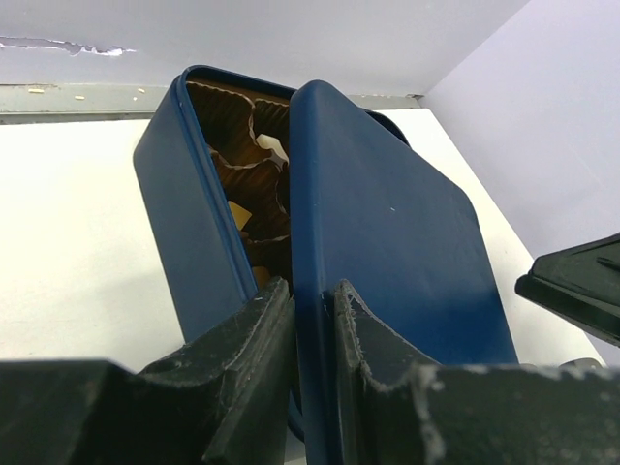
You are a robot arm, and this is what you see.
So how far away from us is the spot at <65, 315> in this picture? Answer in a sentence.
Answer: The distance between the lens and the spot at <65, 315> is 17.1 cm.
depth from camera for the spot at <230, 307>
Answer in a sentence.
Answer: The distance between the lens and the spot at <230, 307> is 17.4 cm.
Quick one: depth of the spot at <558, 259>? Answer in a sentence.
Answer: The image puts the spot at <558, 259> at a depth of 26.9 cm.
The spot at <232, 164>: more than 10 cm from the lens or not? Yes or no?
Answer: yes
For this photo, is the spot at <20, 71> or the spot at <573, 135> closer to the camera? Answer in a sentence.
Answer: Of the spot at <20, 71> and the spot at <573, 135>, the shallower in depth is the spot at <20, 71>.
Determine the distance from the spot at <232, 164> to the spot at <573, 135>. Answer in a sentence.
Answer: In the real scene, the spot at <232, 164> and the spot at <573, 135> are separated by 46.3 cm, point to point.
